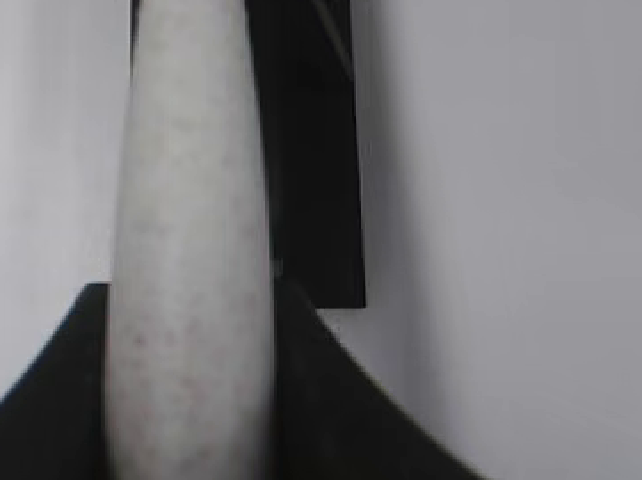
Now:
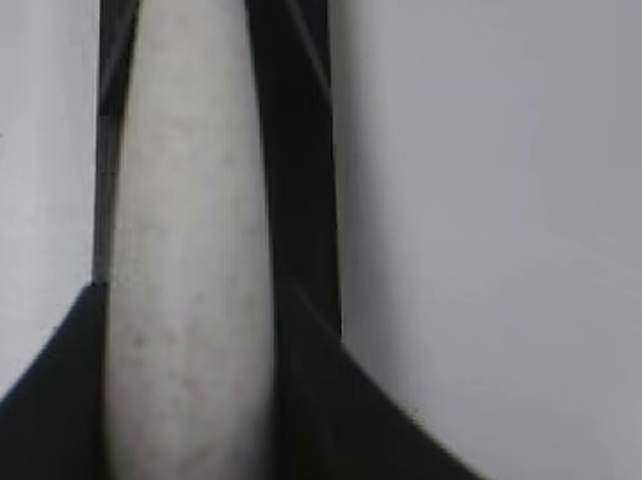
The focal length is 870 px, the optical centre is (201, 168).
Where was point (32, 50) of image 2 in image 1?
[68, 35]
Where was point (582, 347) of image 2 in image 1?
[599, 315]
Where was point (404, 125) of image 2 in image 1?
[425, 102]
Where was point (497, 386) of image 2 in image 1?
[515, 353]
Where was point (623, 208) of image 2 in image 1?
[641, 180]
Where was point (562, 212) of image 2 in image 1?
[581, 184]
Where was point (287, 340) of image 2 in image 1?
on the gripper
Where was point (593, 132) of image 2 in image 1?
[612, 106]
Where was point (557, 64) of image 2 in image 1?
[577, 40]
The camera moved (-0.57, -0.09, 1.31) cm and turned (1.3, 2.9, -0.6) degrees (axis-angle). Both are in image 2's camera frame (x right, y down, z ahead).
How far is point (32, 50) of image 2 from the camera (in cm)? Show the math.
Match in image 1: (68, 35)
Lens distortion: small
With the camera's turn undone = (68, 35) rotated by (-1.3, -2.9, 0.6) degrees = (24, 52)
Parallax in x = 24 − 32 = -8 px, too small to triangulate
Depth by eye ≈ 29.6 cm
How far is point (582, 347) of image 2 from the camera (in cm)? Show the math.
Match in image 1: (599, 315)
Lens distortion: small
With the camera's turn undone = (599, 315) rotated by (-1.3, -2.9, 0.6) degrees = (547, 336)
Parallax in x = 547 − 582 = -35 px
Pixels from centre = 547 − 201 = 346 px
Depth = (focal length × move right − pixels from centre × move ahead) / parallax = (870 × (-0.57) − 346 × 1.31) / (-35) = (-495.9 − 453.26) / (-35) = -949.16 / (-35) = 27.1 cm
